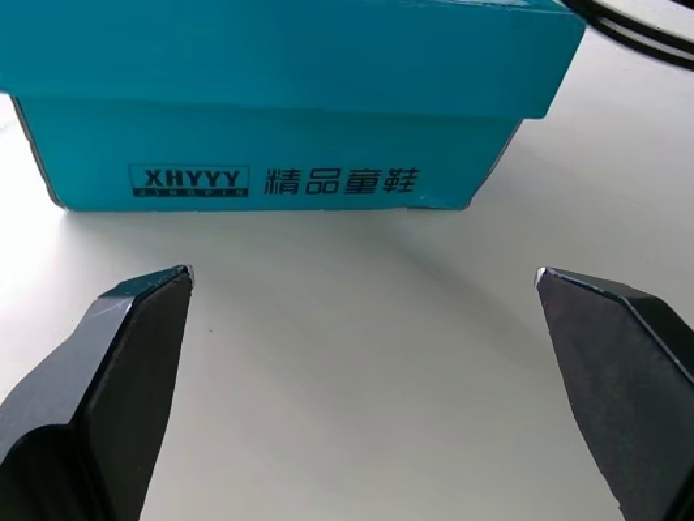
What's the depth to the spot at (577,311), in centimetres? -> About 9.3 centimetres.
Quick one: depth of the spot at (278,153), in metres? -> About 0.217 metres.
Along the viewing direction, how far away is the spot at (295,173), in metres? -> About 0.229 metres.
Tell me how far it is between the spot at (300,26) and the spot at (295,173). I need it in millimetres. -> About 68 millimetres.
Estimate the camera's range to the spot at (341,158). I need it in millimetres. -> About 227 millimetres.
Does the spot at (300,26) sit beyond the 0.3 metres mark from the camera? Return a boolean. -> False
